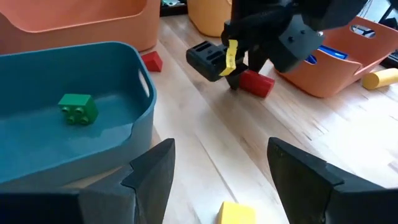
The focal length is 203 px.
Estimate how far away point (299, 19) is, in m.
0.226
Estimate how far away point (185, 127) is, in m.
0.276
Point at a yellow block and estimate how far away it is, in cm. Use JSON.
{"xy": [235, 214], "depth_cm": 17.1}
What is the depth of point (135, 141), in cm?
19.5
